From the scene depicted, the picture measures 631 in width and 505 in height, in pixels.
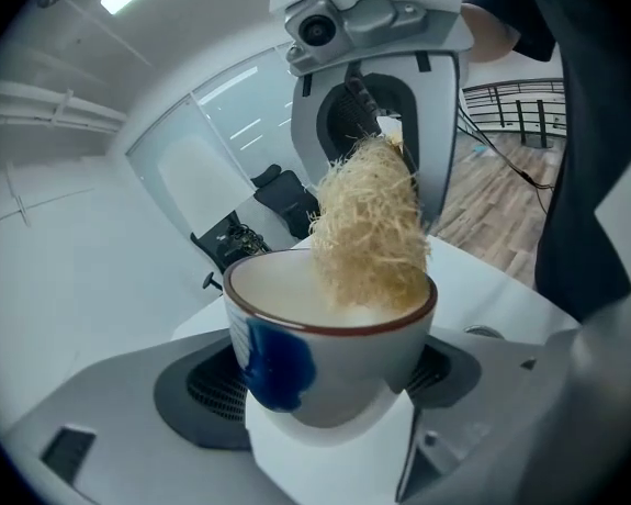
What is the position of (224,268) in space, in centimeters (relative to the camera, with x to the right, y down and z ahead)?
(-94.8, 17.2, 161.2)

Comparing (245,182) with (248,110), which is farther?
(248,110)

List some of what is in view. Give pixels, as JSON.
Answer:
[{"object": "scrubber", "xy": [369, 235]}, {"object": "cup", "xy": [330, 344]}]

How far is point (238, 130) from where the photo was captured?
5.099 feet

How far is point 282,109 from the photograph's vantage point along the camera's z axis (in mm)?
1561

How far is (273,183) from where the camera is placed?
1.64 meters

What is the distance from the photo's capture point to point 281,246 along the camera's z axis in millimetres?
2282

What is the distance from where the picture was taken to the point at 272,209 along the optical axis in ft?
5.10

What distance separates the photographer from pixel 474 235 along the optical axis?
1.06m

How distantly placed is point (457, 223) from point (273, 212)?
204.3cm

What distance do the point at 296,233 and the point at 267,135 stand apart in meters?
1.26

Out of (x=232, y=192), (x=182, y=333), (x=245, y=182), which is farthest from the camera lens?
(x=182, y=333)

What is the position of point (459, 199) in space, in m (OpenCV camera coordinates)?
(1.561, -0.566, 1.393)

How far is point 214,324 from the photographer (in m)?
0.44

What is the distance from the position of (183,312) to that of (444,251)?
7.299 ft

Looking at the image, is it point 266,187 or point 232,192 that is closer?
point 232,192

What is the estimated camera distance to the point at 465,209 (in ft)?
4.17

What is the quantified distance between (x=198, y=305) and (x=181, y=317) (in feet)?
1.03
